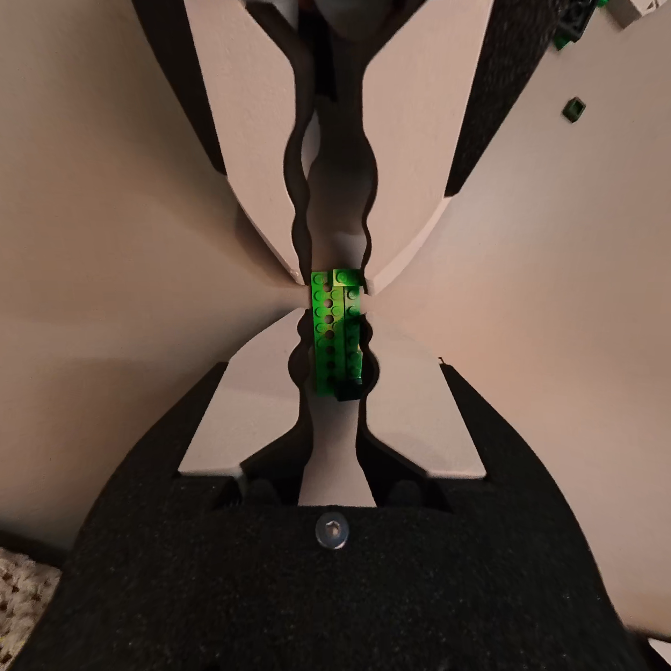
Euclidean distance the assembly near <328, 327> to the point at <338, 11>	0.108 metres.
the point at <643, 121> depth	0.151 metres.
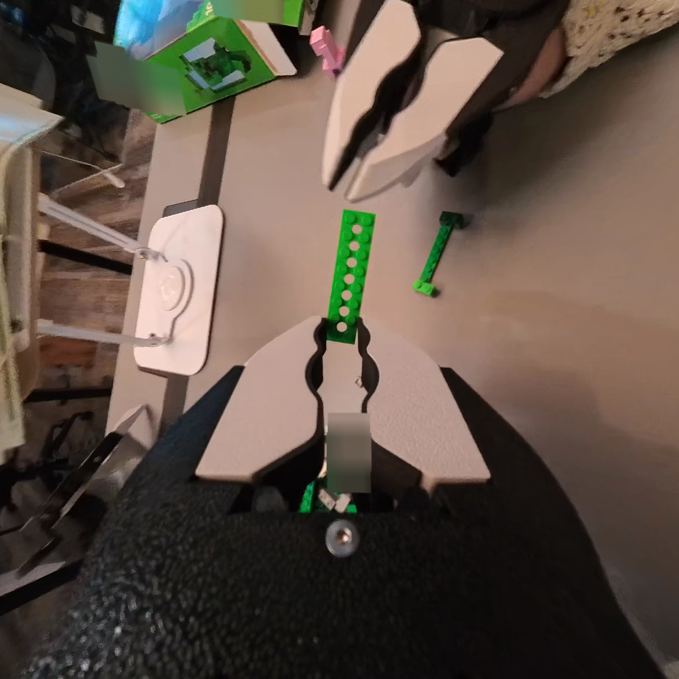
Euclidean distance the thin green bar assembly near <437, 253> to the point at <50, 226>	3.990 metres.
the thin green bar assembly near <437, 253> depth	0.231 metres.
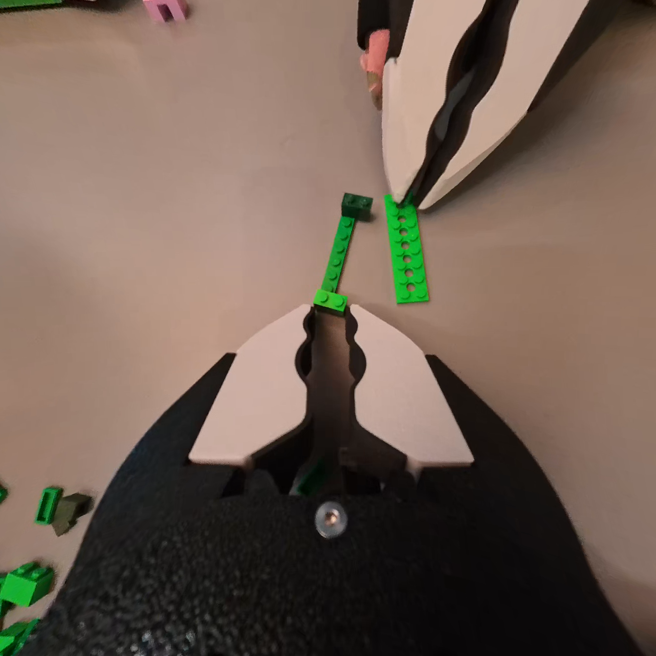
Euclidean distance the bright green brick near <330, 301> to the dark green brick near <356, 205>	0.054 metres.
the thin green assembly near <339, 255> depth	0.152 metres.
